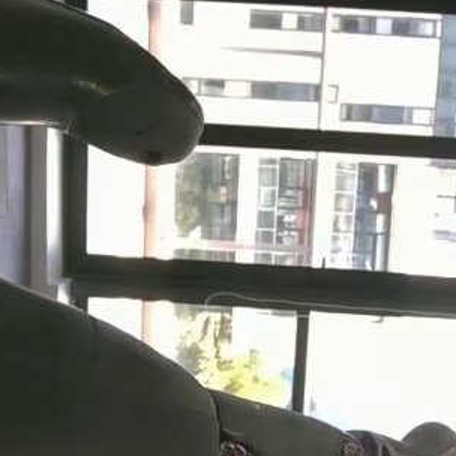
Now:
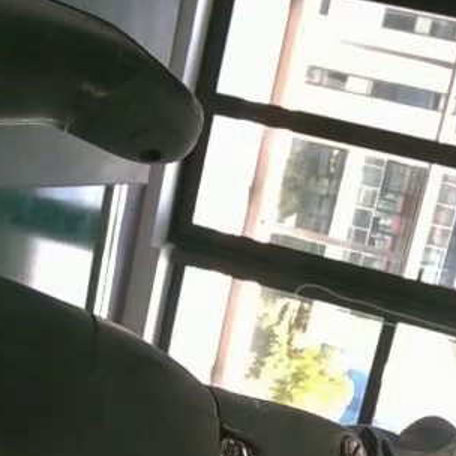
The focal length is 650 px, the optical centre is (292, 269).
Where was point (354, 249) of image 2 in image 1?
[264, 250]
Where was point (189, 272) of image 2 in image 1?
[94, 303]
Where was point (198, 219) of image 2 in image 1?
[93, 248]
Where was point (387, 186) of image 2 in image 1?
[285, 183]
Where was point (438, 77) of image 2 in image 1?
[310, 68]
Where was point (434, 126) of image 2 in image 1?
[315, 117]
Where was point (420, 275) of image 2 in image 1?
[332, 263]
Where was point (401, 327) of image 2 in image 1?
[314, 317]
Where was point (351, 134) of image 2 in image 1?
[239, 136]
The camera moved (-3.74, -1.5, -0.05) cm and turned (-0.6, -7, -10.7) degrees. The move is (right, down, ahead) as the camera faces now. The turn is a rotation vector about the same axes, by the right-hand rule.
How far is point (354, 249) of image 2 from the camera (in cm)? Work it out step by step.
Same point in image 1: (264, 250)
Lens distortion: small
With the camera's turn undone = (264, 250) rotated by (0.6, 7, 10.7) degrees = (348, 246)
Shift in x = 348 − 354 = -6 px, too small to triangulate
Estimated depth ≈ 260.3 cm
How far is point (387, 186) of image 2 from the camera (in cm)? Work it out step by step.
Same point in image 1: (285, 183)
Lens distortion: small
With the camera's turn undone = (285, 183) rotated by (0.6, 7, 10.7) degrees = (381, 183)
Shift in x = 381 − 387 = -6 px, too small to triangulate
Estimated depth ≈ 254.3 cm
